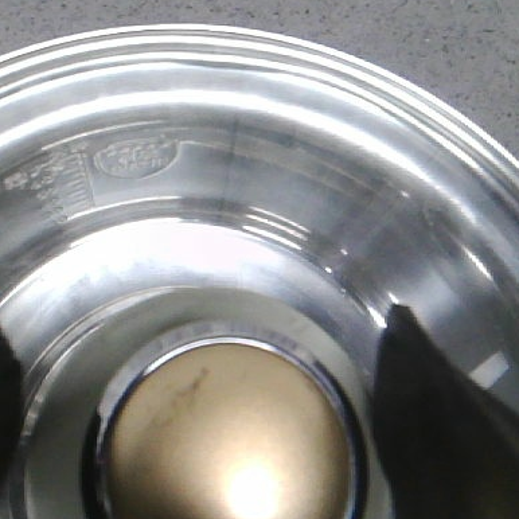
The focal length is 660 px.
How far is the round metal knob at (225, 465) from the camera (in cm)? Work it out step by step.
Actual span ≈ 3.8 cm
Opposite edges: (104, 465), (348, 465)
Span in the image = 348 - 104 = 244 px
Depth = focal length * actual span / span in the image = 660 * 3.8 / 244 = 10.3 cm
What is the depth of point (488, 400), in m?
0.09
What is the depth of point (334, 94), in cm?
19.8
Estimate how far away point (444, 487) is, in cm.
9.1
